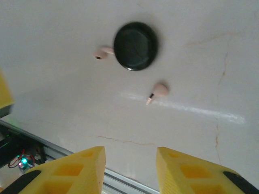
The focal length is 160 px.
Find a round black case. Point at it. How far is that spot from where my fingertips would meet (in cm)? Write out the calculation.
Where the fingertips would meet: pixel (130, 153), depth ≈ 9.4 cm
Round black case: pixel (135, 45), depth ≈ 15.4 cm
Ahead = object depth − fingertip depth = 15.4 − 9.4 = 6.0 cm
Right of the fingertips ≈ 0.5 cm
Down from the fingertips ≈ -8.4 cm
Distance = √(ahead² + right² + down²) = √(6.0² + 0.5² + (-8.4)²) = 10.3 cm
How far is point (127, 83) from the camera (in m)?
0.199
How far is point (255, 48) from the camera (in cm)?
13.1
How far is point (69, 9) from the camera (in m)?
0.196
